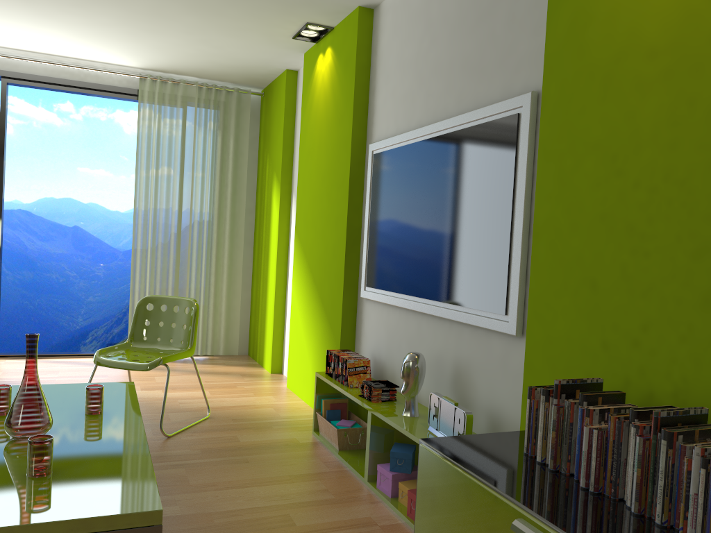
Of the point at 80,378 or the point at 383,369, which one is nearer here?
the point at 383,369

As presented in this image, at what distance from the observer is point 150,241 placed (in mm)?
5643

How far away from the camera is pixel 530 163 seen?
2348mm

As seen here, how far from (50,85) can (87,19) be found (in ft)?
4.52

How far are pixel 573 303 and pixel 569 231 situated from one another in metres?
0.24

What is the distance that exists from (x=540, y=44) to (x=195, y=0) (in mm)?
2425

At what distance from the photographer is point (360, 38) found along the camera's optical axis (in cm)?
382

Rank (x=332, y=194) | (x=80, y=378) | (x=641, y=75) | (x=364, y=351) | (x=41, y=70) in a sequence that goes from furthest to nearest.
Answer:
(x=41, y=70), (x=80, y=378), (x=332, y=194), (x=364, y=351), (x=641, y=75)

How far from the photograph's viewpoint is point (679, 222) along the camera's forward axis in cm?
164

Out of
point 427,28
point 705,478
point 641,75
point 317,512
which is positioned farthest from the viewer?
point 427,28

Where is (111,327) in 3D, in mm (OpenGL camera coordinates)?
(-4543, -1144, -11462)

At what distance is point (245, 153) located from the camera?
19.5 feet

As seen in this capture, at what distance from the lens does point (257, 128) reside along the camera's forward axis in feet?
20.0

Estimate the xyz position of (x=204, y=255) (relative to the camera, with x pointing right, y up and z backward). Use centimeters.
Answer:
(-143, 11, -585)

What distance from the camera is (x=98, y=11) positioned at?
13.6 ft

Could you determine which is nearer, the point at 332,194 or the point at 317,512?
the point at 317,512

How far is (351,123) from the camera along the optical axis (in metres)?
3.84

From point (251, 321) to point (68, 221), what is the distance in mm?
6659

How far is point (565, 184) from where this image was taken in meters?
2.05

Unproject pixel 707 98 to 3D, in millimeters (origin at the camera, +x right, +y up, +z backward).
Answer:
(901, 429, -1574)

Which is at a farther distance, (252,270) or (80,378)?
(252,270)

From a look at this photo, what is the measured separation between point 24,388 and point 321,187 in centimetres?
246

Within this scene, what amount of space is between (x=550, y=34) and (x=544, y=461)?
1.43 metres
